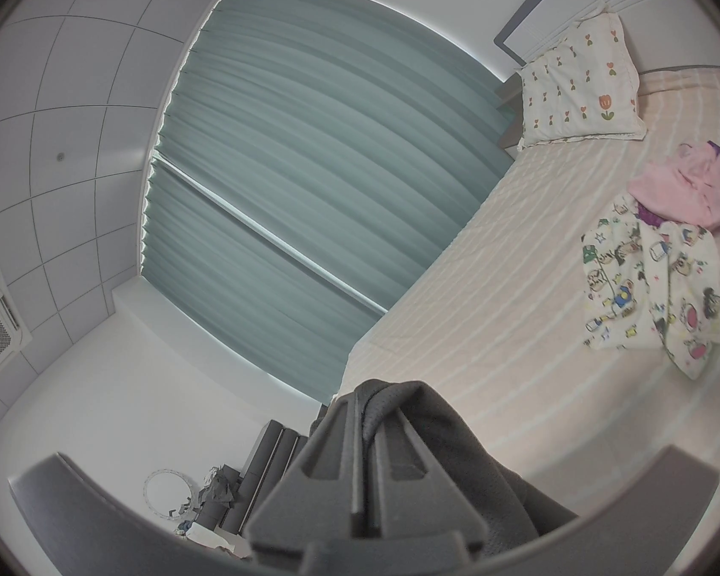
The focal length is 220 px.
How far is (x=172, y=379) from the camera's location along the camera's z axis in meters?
1.887

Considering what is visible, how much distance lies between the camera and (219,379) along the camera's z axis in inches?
78.89

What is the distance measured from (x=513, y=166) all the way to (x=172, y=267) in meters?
3.006

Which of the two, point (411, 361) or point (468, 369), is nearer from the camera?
point (468, 369)

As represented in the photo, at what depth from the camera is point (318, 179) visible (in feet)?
4.480

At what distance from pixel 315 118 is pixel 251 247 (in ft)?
3.609

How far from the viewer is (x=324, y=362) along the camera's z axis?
2.152m

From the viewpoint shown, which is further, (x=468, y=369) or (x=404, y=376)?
(x=404, y=376)

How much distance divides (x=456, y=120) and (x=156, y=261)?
311.5 centimetres

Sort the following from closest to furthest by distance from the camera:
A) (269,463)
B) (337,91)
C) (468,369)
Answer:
(468,369) → (337,91) → (269,463)

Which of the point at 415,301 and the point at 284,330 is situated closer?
the point at 415,301

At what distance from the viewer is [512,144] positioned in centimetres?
98.4

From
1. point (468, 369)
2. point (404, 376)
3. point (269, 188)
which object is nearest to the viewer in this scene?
point (468, 369)

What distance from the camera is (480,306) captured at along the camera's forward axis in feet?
2.085

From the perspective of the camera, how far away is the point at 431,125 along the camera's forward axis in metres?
1.120

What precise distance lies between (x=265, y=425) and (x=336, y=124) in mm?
2874

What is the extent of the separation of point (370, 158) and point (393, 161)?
0.489 ft

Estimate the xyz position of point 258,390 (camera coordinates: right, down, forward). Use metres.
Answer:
(-1.127, 1.144, 2.194)

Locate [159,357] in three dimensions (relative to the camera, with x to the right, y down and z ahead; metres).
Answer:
(-2.331, 0.832, 1.949)

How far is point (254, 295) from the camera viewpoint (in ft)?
6.242

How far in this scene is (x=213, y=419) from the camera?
1904 millimetres

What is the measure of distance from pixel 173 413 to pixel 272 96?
299.4 cm

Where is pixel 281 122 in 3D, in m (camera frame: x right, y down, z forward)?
(-0.524, -1.105, 1.205)
